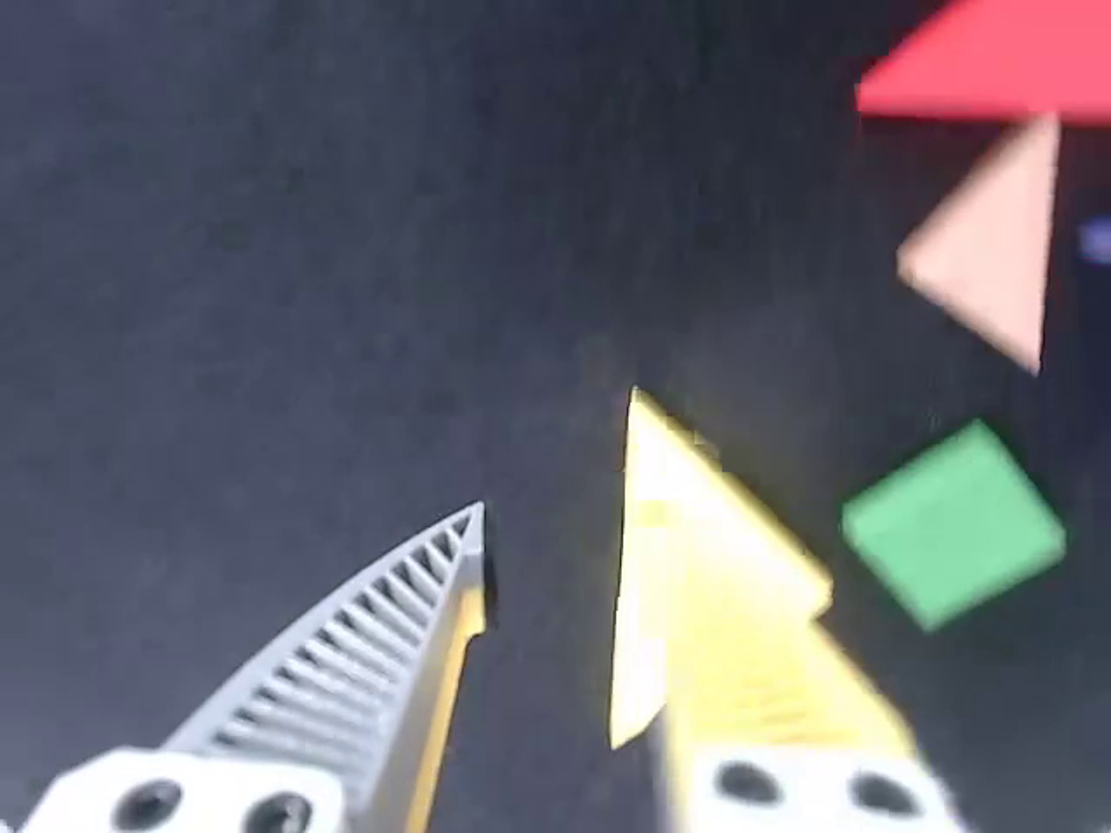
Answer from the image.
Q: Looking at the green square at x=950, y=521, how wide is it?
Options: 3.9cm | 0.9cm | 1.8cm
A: 3.9cm
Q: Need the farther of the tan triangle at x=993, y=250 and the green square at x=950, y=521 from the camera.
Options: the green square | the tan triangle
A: the green square
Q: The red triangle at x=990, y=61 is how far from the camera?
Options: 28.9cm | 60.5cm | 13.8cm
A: 13.8cm
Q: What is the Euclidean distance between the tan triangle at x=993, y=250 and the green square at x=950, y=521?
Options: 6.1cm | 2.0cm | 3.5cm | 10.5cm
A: 6.1cm
